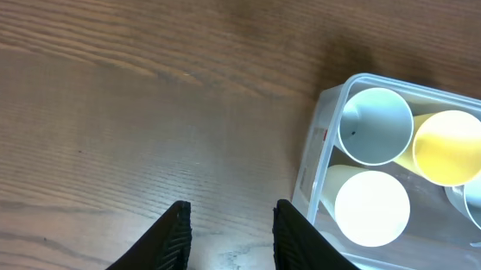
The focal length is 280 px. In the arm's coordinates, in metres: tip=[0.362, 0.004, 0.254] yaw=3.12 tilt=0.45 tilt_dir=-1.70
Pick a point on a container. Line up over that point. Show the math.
Container: at (432, 247)
Where the gripper would land: (214, 139)
Error right in the picture ≈ 0.298 m
Error up in the picture ≈ -0.145 m
Picture right, in the arm's axes = (cos(yaw), sin(yaw)) = (cos(3.12), sin(3.12)) = (-1.000, 0.022)
Picture up, in the arm's axes = (-sin(yaw), cos(yaw)) = (-0.022, -1.000)
Move = error right × picture right + error up × picture up = 0.298 × (-1.000, 0.022) + (-0.145) × (-0.022, -1.000) = (-0.295, 0.152) m
Goal = tip + move = (0.362, 0.004) + (-0.295, 0.152) = (0.067, 0.156) m
Length of the move = √((-0.295)² + 0.152²) = 0.332 m
Lined up to begin with (within 0.02 m)? 0.332 ≥ 0.02, so no
